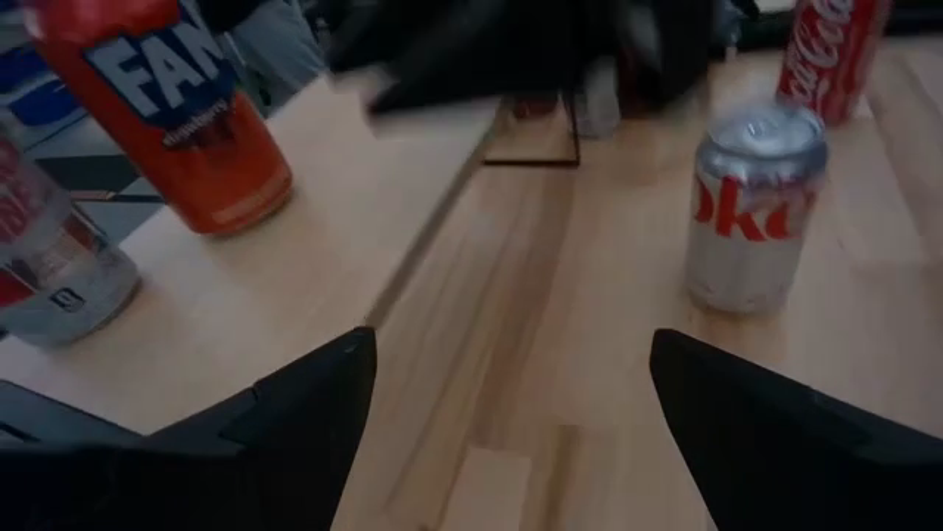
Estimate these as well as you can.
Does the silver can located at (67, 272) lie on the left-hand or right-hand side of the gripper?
left
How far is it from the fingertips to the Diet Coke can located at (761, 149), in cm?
roughly 21 centimeters
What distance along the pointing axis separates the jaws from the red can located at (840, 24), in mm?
roughly 321 millimeters
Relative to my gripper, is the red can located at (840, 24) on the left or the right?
right
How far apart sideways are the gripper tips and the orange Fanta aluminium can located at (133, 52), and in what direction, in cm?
15 centimeters left
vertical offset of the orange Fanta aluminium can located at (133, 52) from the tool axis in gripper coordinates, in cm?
7 centimeters up
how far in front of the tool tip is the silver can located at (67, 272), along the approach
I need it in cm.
roughly 10 centimeters
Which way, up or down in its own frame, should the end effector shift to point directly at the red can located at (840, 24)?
up
